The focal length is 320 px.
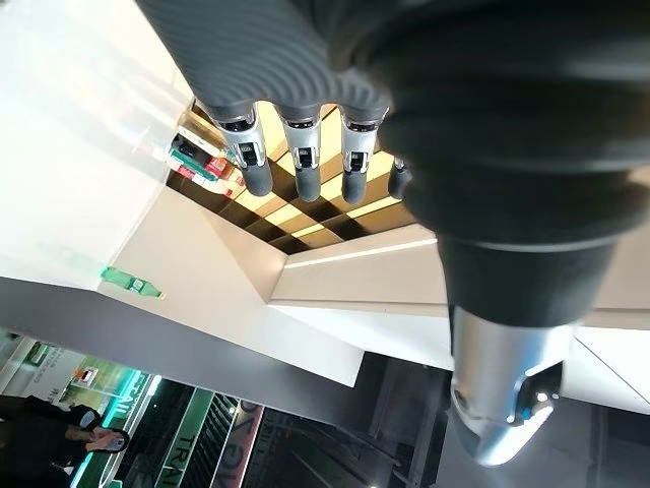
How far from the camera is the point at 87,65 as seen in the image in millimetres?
238

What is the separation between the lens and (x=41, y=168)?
0.260 m

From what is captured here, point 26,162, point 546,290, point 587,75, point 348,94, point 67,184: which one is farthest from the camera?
point 67,184

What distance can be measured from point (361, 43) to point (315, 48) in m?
0.018

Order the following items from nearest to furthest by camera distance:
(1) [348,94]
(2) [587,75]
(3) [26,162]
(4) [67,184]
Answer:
(2) [587,75] → (1) [348,94] → (3) [26,162] → (4) [67,184]

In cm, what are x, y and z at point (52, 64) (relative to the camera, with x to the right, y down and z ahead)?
(-17.3, -12.2, 19.5)

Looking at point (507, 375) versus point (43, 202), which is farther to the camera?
point (43, 202)

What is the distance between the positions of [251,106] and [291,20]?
1.49 inches

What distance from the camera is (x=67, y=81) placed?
224mm

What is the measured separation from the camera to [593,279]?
0.066 metres

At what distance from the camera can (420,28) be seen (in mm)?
51

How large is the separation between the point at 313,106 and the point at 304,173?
0.080m

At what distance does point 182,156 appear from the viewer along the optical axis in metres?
0.865

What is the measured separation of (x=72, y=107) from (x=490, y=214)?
0.327m

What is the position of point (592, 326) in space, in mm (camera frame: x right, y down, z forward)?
(409, 102, 502)

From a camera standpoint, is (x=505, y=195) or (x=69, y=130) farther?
(x=69, y=130)

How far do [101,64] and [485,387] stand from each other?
0.349 m

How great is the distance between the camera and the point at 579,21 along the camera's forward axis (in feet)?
0.139

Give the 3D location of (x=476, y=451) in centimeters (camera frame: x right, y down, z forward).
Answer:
(5.3, 7.0, 11.8)

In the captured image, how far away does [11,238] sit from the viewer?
0.918 ft

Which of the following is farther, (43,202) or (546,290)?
(43,202)

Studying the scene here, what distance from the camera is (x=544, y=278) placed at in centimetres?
6.5

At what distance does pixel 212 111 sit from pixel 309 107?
1.22 inches
